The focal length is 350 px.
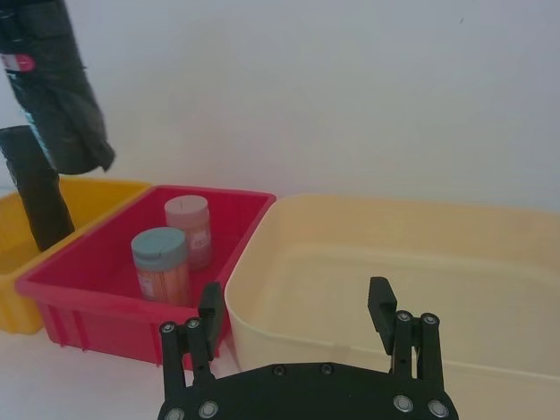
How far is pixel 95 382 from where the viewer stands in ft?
0.940

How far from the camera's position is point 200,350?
0.449 feet

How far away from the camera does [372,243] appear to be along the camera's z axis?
0.453 m

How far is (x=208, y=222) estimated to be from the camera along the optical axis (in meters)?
0.409

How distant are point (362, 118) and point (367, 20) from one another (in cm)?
11.5

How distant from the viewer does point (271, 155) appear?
0.516 m

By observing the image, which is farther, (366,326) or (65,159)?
(366,326)

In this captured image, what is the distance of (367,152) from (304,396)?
415 millimetres

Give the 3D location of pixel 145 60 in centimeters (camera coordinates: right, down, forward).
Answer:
(-19.2, -21.4, 49.9)

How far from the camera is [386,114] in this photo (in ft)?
1.482

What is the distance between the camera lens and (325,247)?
0.459m

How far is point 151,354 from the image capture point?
295 mm

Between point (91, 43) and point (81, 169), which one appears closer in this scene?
point (81, 169)

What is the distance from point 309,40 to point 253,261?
0.929 ft

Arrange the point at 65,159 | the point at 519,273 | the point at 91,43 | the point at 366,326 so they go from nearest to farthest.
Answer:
1. the point at 65,159
2. the point at 366,326
3. the point at 519,273
4. the point at 91,43

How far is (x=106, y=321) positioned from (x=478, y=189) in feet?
1.496

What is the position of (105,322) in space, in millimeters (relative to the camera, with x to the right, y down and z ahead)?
(-142, 91, 283)

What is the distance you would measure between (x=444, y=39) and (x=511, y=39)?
0.069 m

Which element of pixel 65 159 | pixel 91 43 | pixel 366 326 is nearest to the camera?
pixel 65 159

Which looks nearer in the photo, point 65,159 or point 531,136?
point 65,159

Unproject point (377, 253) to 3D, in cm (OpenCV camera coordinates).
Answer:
(12.5, 5.6, 45.2)

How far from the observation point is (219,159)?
54.0cm

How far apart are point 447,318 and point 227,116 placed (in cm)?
38.0
